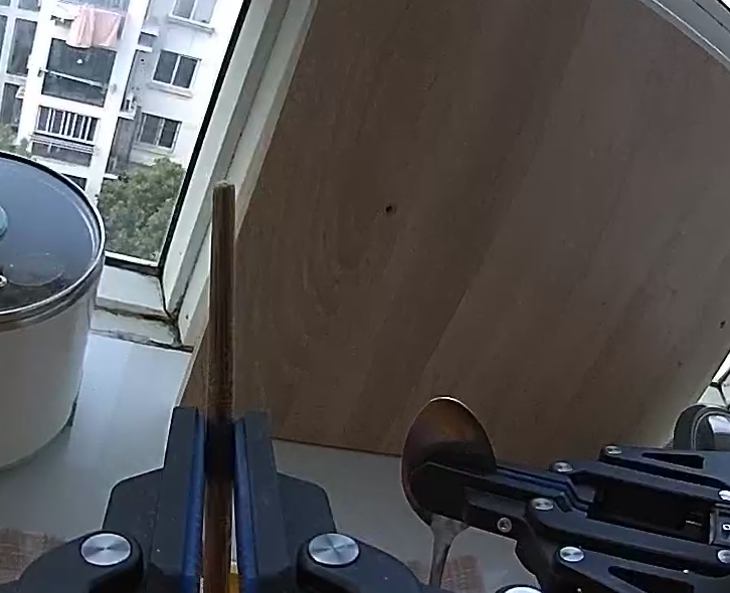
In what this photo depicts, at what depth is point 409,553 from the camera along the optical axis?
17.94 inches

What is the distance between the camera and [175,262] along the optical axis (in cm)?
50.7

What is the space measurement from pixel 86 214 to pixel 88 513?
0.638 feet

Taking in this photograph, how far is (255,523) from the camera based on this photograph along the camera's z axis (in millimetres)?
86

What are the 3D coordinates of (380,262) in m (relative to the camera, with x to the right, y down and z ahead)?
(0.011, -0.023, 0.423)

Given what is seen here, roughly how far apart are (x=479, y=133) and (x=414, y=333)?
15.4 cm

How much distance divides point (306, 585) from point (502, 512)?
0.395 feet

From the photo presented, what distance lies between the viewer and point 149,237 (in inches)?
20.37

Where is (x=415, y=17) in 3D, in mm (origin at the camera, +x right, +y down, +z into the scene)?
(37, -163, 343)

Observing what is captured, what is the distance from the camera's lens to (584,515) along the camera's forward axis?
0.609 feet

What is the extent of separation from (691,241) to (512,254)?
195mm

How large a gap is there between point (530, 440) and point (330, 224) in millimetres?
312

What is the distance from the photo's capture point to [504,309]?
47.5 cm

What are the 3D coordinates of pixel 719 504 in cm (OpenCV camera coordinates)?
(12.1, 6.7, 17.3)

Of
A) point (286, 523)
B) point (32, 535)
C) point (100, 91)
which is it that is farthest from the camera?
point (100, 91)

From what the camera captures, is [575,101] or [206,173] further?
[206,173]

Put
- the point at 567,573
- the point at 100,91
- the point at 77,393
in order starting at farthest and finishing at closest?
1. the point at 100,91
2. the point at 77,393
3. the point at 567,573

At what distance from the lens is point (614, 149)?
429mm

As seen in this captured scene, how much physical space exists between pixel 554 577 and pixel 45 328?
0.872 ft

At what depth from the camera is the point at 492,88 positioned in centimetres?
38.0

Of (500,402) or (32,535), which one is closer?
(32,535)

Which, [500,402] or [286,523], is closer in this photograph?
[286,523]

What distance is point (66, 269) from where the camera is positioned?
0.305m
